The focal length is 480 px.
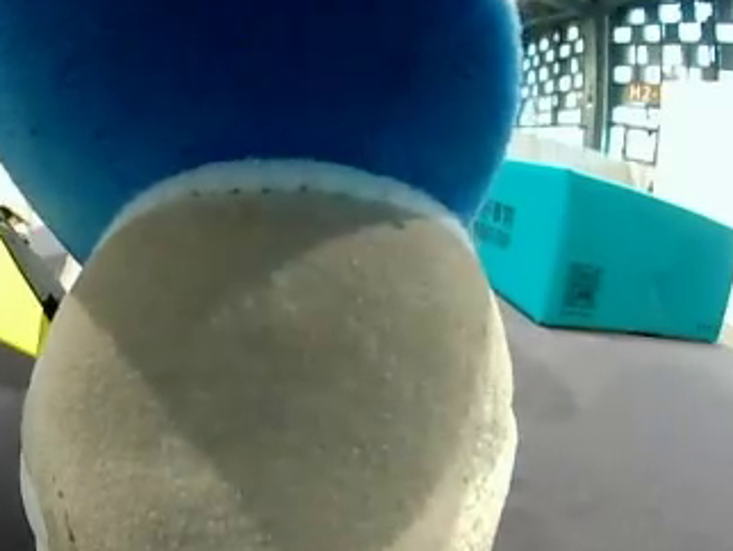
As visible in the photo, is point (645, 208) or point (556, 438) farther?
point (645, 208)

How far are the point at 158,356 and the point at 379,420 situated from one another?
0.085 feet

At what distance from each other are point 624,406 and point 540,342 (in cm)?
10.1

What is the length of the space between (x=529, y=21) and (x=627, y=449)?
25.003 ft

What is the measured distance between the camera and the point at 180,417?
0.048 m

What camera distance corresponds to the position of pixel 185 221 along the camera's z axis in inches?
2.07

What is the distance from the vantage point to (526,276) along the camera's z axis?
441 millimetres

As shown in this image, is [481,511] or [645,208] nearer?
[481,511]

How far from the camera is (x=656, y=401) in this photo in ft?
0.983

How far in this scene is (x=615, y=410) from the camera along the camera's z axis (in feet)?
0.910

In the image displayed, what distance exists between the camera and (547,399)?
0.280 meters

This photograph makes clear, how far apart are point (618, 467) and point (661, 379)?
0.173 metres

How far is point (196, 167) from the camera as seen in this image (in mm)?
56

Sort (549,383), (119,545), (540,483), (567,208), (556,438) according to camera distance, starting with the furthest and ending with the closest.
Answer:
(567,208) → (549,383) → (556,438) → (540,483) → (119,545)

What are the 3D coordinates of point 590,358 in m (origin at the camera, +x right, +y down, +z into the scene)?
(0.185, 0.056, 0.359)

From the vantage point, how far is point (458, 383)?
0.059m

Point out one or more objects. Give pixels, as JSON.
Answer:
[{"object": "blue underside", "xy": [235, 19]}]

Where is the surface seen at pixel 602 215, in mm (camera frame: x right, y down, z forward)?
(212, -64, 395)
